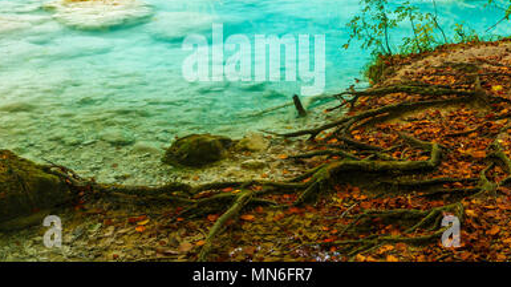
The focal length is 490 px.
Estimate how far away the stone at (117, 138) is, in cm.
499.8
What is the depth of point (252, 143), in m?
4.547
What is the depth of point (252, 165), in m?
4.121
